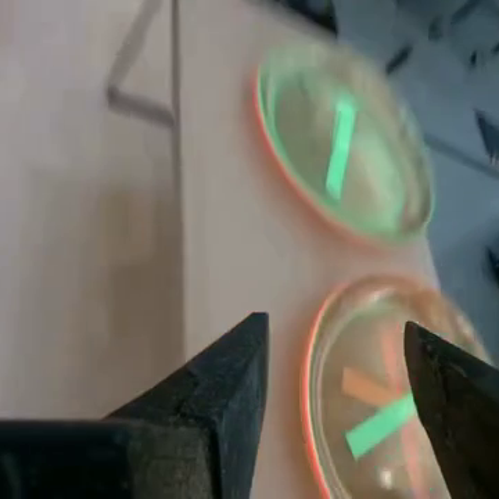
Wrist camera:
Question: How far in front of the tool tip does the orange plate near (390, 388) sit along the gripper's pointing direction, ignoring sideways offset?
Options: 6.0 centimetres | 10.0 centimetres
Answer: 10.0 centimetres

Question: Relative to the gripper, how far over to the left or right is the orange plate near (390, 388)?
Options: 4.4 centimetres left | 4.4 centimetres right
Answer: 4.4 centimetres right

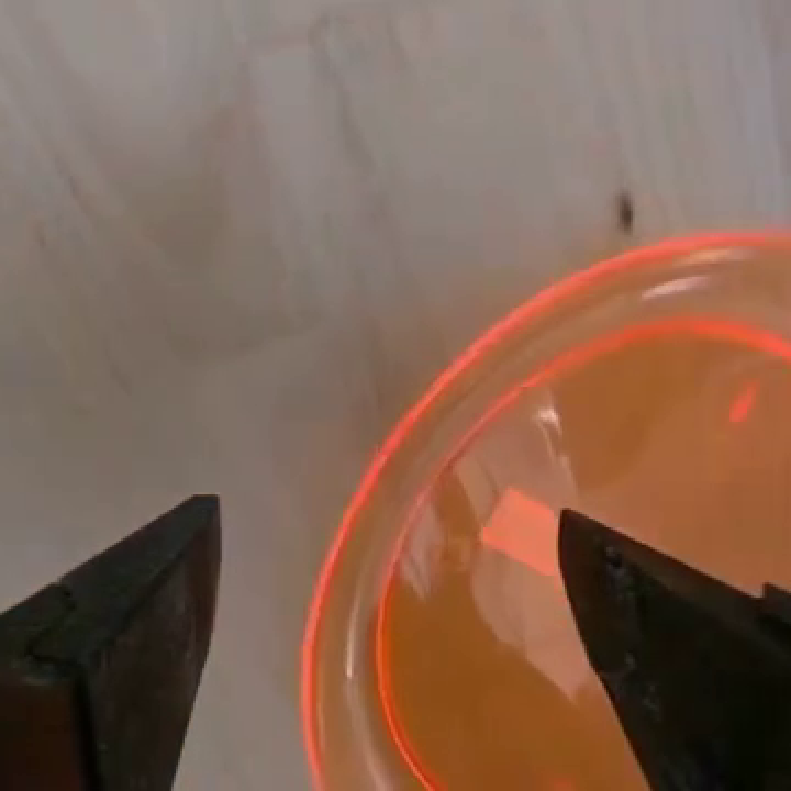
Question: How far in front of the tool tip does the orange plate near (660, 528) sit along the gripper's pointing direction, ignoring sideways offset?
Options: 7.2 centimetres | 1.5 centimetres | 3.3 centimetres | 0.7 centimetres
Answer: 3.3 centimetres

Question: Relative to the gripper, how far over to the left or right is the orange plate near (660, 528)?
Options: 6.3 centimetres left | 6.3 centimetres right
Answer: 6.3 centimetres right

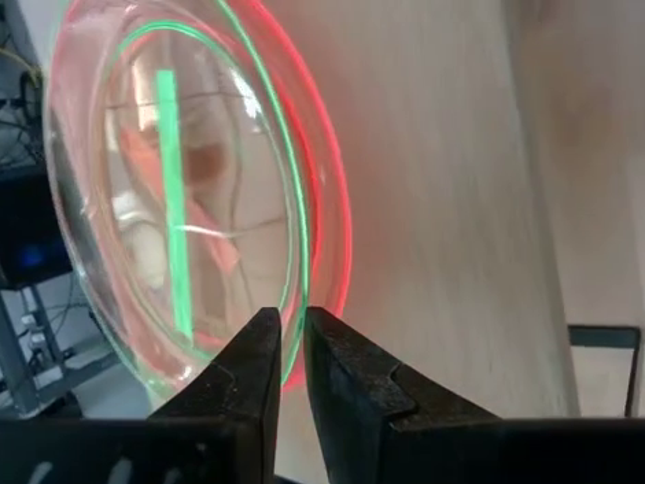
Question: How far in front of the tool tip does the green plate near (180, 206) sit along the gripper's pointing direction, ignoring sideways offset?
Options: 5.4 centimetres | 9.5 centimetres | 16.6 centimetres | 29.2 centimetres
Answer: 5.4 centimetres

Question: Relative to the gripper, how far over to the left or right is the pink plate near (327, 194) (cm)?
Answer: 0.8 centimetres right

